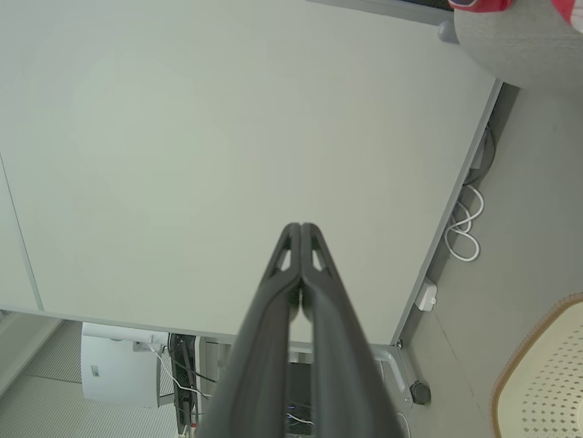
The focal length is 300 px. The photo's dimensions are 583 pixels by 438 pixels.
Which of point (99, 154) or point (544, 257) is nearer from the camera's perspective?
point (544, 257)

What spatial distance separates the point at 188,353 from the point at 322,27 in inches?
46.82

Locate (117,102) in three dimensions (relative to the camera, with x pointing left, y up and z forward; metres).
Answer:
(0.387, 0.259, 0.662)

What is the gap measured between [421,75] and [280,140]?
0.343m

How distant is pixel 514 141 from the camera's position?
2.131 feet

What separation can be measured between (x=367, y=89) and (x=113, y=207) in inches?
27.40

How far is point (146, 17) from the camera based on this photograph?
584mm

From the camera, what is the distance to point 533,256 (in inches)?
22.24

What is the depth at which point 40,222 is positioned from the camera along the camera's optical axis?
810 millimetres

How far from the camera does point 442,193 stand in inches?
29.63

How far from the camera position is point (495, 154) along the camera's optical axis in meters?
0.704

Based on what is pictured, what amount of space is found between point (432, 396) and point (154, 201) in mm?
969

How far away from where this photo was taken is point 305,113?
2.186 ft

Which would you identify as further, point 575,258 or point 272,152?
point 272,152

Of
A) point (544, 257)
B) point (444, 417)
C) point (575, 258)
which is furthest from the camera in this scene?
point (444, 417)

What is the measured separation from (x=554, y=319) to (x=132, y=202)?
87.7cm

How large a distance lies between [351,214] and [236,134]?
1.160 ft

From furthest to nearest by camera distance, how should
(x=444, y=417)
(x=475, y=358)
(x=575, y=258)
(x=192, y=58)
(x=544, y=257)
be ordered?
(x=444, y=417)
(x=475, y=358)
(x=192, y=58)
(x=544, y=257)
(x=575, y=258)

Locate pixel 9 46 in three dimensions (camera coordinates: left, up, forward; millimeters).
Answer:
(597, 364, 609)

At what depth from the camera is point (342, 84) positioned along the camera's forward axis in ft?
2.090

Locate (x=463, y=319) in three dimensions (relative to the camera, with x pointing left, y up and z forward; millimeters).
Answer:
(-456, -267, 761)

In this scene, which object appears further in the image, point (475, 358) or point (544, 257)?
point (475, 358)

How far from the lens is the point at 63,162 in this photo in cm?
73.0
